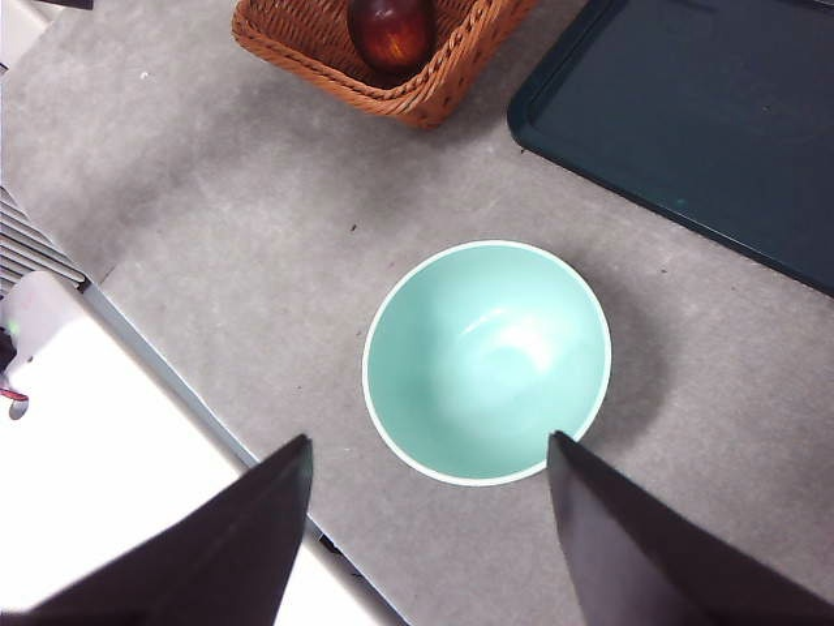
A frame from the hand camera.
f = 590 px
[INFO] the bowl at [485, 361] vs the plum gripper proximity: bowl
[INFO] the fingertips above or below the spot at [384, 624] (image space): above
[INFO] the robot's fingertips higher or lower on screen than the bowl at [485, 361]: lower
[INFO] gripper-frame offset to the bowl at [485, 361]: 3.3 cm right; 7.6 cm down; 19.8 cm forward
